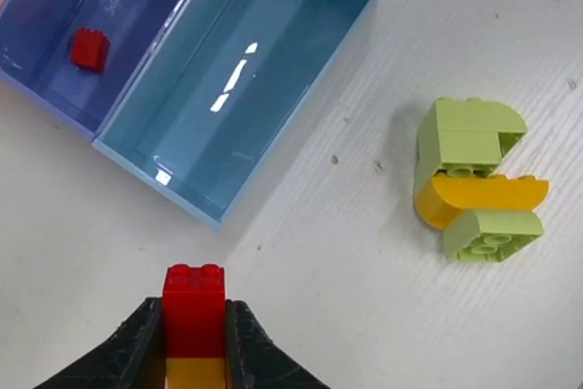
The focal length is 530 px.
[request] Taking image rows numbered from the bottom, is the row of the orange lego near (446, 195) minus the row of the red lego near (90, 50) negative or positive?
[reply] Negative.
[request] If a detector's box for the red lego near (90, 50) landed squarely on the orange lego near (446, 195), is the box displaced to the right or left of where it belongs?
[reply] Right.
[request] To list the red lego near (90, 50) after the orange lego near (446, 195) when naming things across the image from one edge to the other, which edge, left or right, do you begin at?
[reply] Right.
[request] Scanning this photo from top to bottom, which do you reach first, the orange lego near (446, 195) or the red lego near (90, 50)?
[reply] The red lego.
